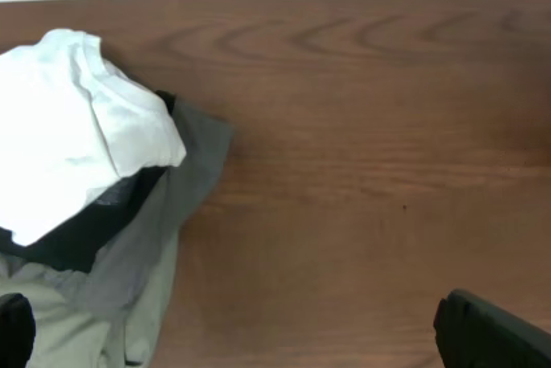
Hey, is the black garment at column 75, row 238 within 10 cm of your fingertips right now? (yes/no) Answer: no
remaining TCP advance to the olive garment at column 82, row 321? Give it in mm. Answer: 225 mm
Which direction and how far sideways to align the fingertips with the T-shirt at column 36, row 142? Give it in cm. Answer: left: 17.5 cm
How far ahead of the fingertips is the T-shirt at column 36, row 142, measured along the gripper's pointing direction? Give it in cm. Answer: 27.2 cm
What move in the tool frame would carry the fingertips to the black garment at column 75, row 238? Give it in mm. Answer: left: 145 mm, down: 159 mm, forward: 245 mm
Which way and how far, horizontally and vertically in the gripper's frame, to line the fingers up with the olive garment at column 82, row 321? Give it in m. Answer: left: 0.146 m, down: 0.239 m
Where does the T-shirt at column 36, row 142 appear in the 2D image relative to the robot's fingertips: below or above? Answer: above
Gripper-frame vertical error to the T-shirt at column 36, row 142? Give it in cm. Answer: down: 7.6 cm
